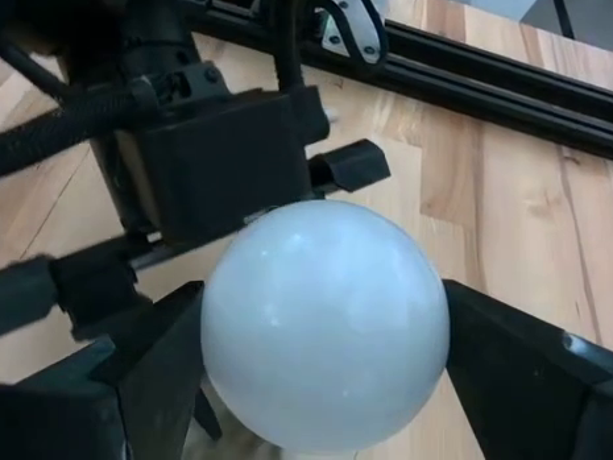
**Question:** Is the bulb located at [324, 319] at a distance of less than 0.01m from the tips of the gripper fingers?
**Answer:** No.

